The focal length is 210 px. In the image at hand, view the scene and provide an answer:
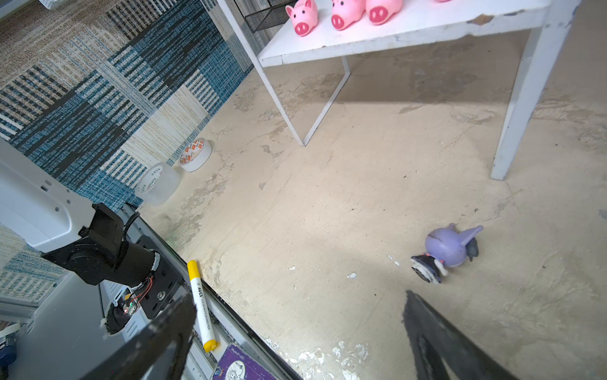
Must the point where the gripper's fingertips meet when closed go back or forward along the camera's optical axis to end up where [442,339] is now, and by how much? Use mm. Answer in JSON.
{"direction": "back", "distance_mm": 24}

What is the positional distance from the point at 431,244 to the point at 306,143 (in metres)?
0.27

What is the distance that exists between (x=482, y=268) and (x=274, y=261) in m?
0.24

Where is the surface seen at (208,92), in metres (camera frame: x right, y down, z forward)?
(-0.314, -0.303, 0.733)

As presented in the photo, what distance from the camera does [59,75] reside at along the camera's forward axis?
18.98 inches

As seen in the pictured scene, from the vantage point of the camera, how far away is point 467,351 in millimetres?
63

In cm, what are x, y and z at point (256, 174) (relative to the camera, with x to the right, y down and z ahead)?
(-8.8, -2.3, 42.9)

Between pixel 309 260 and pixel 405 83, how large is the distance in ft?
1.08

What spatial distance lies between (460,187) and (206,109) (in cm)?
75.1

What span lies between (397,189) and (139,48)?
72.4cm

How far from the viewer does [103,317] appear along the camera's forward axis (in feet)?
1.30

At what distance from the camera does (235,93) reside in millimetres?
708

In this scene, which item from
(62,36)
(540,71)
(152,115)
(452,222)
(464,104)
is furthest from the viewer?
(152,115)

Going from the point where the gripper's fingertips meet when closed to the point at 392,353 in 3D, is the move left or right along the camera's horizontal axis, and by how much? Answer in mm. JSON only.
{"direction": "right", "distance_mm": 87}

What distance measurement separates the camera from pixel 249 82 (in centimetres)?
70.1

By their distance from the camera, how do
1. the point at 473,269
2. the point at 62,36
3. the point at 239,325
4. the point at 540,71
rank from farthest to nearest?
the point at 62,36
the point at 239,325
the point at 473,269
the point at 540,71

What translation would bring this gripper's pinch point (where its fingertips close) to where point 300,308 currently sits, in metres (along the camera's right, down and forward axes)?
(0.001, 0.086, 0.162)

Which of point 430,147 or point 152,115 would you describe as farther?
point 152,115

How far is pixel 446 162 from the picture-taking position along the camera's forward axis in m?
0.27

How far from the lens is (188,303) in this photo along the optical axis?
0.296 ft

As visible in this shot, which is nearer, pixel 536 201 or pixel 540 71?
pixel 540 71

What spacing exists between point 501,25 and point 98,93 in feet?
2.49

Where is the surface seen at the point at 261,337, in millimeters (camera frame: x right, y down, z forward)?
(-47, 170, 259)

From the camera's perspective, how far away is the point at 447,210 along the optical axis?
244 mm

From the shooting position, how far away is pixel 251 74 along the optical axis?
73.1 cm

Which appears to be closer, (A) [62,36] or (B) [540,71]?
(B) [540,71]

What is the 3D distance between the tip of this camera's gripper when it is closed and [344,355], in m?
0.17
